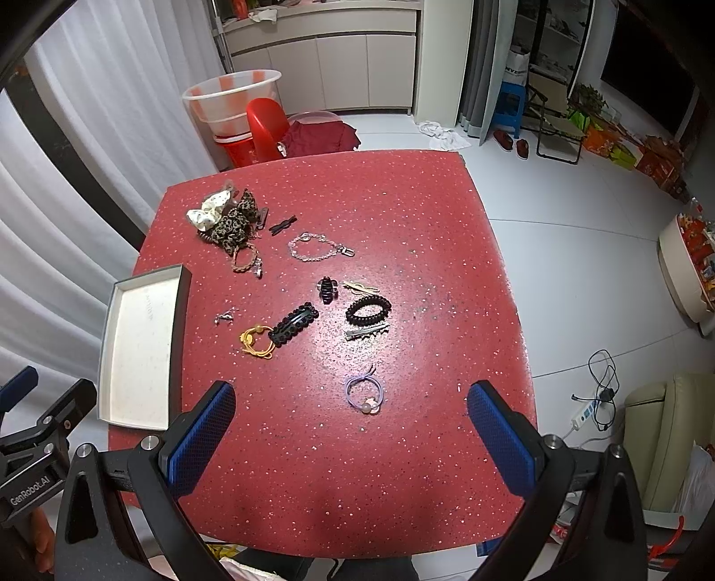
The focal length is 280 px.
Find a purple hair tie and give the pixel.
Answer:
(364, 393)

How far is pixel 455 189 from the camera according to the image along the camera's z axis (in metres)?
0.503

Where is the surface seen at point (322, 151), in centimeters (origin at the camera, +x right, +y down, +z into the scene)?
(-10.8, -60.6, 96.3)

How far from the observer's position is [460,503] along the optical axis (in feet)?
0.941

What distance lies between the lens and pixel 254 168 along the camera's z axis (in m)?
0.577

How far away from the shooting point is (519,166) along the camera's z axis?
1.332m

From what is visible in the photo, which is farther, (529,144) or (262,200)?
(529,144)

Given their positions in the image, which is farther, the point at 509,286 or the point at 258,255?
the point at 258,255

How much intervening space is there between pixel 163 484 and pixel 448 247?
47.7 cm

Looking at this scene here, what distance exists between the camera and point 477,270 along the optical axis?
42.6 centimetres

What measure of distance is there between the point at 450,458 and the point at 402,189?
481 millimetres

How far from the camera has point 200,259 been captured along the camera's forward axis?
476 mm

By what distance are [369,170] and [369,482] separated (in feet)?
1.868

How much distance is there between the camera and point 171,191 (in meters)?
0.585

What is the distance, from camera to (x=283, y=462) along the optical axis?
1.082ft

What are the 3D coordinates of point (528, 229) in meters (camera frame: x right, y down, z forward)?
(0.915, -0.390, 1.153)

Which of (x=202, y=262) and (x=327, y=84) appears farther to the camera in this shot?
(x=327, y=84)

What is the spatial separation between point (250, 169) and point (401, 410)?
0.608m
